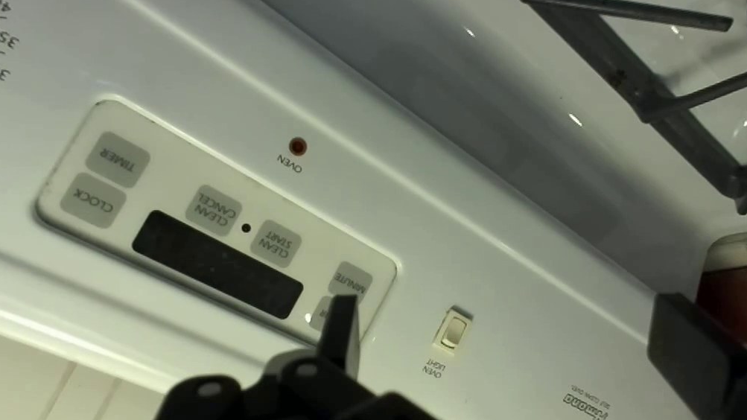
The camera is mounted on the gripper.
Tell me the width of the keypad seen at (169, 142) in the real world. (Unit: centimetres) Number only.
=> 5
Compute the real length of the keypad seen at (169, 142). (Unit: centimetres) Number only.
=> 14
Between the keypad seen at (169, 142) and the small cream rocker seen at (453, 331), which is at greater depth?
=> small cream rocker
